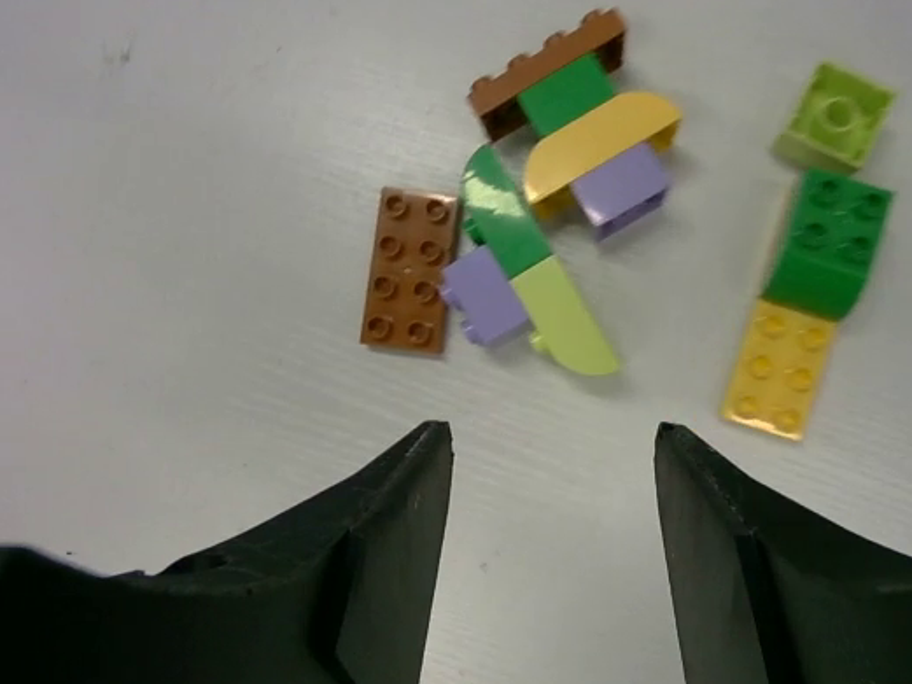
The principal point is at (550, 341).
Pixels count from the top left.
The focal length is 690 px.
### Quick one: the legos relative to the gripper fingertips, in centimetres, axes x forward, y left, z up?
(9.7, -0.9, 8.8)

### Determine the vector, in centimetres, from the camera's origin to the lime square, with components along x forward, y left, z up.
(25.6, -10.7, 8.4)

